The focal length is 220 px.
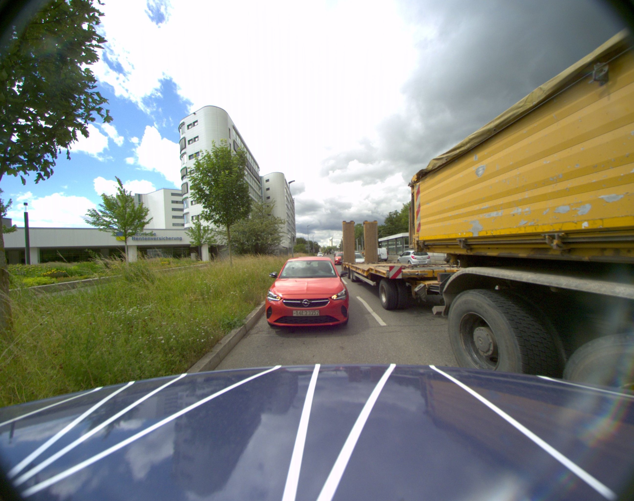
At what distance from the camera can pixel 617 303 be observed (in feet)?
4.87

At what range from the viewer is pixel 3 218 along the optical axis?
1298 centimetres

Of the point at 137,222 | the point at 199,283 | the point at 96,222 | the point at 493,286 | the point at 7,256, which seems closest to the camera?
the point at 493,286

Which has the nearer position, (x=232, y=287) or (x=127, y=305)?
(x=127, y=305)

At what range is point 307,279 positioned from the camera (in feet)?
23.0

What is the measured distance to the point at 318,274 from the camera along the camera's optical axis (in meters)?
6.14

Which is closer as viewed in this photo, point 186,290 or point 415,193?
point 415,193

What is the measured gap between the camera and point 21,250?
3141cm

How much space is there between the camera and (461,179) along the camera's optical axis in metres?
2.31

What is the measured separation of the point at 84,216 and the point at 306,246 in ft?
130

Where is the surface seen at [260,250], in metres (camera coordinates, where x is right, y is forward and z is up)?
(-5.39, 20.90, 0.21)

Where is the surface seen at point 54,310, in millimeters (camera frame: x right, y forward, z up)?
(-5776, 4885, -1263)

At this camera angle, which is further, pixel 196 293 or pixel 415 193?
pixel 196 293

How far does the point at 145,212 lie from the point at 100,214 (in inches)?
111

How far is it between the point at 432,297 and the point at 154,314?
5.62 metres

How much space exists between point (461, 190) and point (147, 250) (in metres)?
54.6

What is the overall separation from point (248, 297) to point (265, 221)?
1608cm

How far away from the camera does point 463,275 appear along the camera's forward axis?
2.89 meters

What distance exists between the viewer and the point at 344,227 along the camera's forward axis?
1433 centimetres

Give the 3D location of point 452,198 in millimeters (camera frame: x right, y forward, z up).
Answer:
(1506, 2491, 614)

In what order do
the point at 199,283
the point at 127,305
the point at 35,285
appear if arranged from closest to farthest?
the point at 127,305, the point at 199,283, the point at 35,285

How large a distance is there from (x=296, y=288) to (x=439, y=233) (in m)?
2.90

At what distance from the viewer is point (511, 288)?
2063mm
